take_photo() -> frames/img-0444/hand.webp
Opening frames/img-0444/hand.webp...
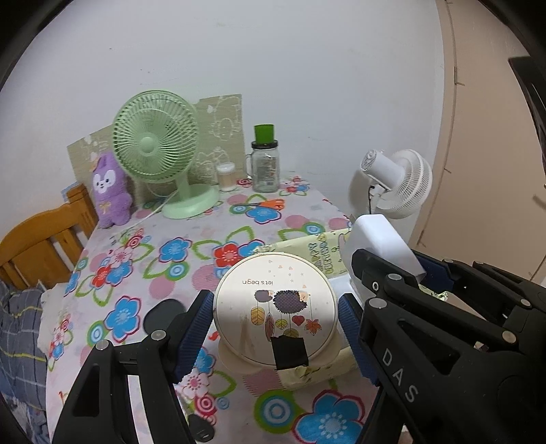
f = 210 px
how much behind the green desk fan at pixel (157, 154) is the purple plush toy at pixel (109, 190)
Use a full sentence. From the viewpoint, the purple plush toy at pixel (109, 190) is farther than the green desk fan at pixel (157, 154) by approximately 87mm.
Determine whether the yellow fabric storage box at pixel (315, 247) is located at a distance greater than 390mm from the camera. no
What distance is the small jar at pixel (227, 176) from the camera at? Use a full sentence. The distance between the camera and the small jar at pixel (227, 176) comes out to 579mm.
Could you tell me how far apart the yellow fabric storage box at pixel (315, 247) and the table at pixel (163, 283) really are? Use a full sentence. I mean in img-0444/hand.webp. The vector from the yellow fabric storage box at pixel (315, 247) to the table at pixel (163, 283) has a length of 268mm.
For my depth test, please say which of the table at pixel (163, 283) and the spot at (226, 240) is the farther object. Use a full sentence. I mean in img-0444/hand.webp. Measured from the camera, the farther of the table at pixel (163, 283) and the spot at (226, 240) is the spot at (226, 240).
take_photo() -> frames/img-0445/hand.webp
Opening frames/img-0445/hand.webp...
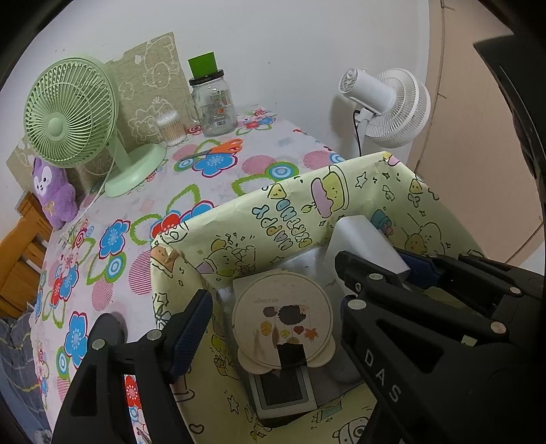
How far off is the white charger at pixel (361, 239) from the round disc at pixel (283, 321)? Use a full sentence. distance from the round disc at pixel (283, 321) to the white charger at pixel (361, 239) is roughly 77mm
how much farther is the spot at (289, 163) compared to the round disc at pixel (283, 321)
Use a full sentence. The spot at (289, 163) is more remote from the camera than the round disc at pixel (283, 321) by 170mm.
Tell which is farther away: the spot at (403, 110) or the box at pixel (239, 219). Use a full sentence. Given the spot at (403, 110) and the box at pixel (239, 219), the farther one from the lens is the spot at (403, 110).
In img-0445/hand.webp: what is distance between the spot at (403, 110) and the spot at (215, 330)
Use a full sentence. A straight line from the spot at (403, 110) to the spot at (215, 330) would be 650mm long.
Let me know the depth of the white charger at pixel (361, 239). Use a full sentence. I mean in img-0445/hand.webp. The distance between the camera and the white charger at pixel (361, 239) comes out to 125mm.
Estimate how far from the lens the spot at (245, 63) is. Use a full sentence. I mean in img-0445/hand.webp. The distance between the lens and the spot at (245, 63) is 402mm.
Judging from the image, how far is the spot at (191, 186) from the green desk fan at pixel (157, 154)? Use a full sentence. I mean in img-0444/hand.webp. The 3D distance between the spot at (191, 186) and the green desk fan at pixel (157, 154) comes to 242mm.
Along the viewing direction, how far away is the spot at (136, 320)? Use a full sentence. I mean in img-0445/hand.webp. The camera sees the spot at (136, 320) at a depth of 191mm.
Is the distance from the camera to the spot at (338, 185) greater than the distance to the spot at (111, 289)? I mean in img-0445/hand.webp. no
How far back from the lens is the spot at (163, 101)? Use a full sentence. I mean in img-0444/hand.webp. Seen from the camera, the spot at (163, 101) lies at a depth of 298mm.
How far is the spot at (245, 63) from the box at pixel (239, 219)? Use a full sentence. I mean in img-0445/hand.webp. Taking depth into account, the spot at (245, 63) and the box at pixel (239, 219) are 524mm apart.
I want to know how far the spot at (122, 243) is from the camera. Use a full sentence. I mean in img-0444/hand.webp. Along the camera's viewing axis, the spot at (122, 243) is 427mm out.
